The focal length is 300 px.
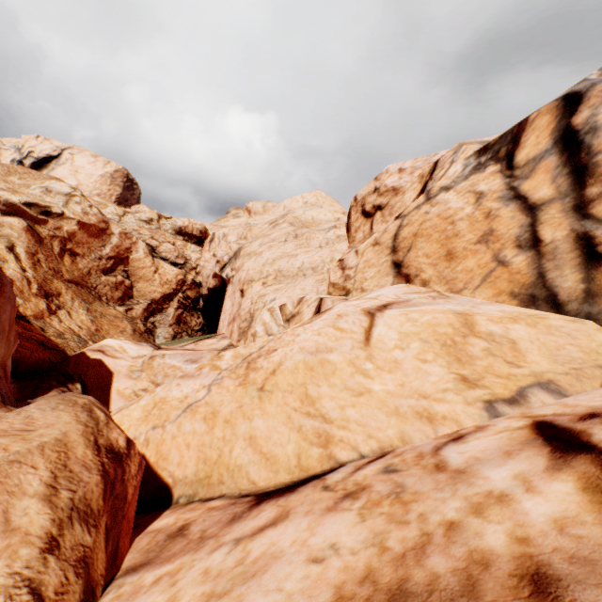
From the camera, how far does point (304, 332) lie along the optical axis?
26.9 ft

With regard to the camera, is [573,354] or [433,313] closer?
[573,354]

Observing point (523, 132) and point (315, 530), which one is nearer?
point (315, 530)

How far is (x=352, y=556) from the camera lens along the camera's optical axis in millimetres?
2354

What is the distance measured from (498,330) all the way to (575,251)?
97.2 inches

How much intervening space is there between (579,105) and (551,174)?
1.68 m

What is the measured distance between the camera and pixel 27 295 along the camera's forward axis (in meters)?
13.7

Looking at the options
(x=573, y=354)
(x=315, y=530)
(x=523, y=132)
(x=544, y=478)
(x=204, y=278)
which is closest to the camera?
(x=544, y=478)

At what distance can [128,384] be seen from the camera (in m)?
11.1

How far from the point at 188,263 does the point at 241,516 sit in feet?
76.9

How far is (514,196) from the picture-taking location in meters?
8.31

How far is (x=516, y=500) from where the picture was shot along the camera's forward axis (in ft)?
7.52

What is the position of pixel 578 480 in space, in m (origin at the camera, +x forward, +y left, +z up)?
(2.25, -2.07, -1.34)

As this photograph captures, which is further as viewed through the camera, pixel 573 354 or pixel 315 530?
pixel 573 354

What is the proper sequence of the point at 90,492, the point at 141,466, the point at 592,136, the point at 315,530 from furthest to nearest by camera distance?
the point at 592,136
the point at 141,466
the point at 90,492
the point at 315,530

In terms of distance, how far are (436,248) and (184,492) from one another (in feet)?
30.7

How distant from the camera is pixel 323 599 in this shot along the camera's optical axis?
200 cm

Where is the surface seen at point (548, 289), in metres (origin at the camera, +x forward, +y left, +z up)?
(6.82, -5.61, 0.27)

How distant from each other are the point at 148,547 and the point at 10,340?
4.99 m

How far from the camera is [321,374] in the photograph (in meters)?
6.79

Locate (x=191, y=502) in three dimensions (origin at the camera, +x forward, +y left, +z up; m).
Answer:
(5.51, 2.01, -3.69)

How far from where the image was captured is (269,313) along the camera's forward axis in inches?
511

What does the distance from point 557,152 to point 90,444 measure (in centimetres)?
1155
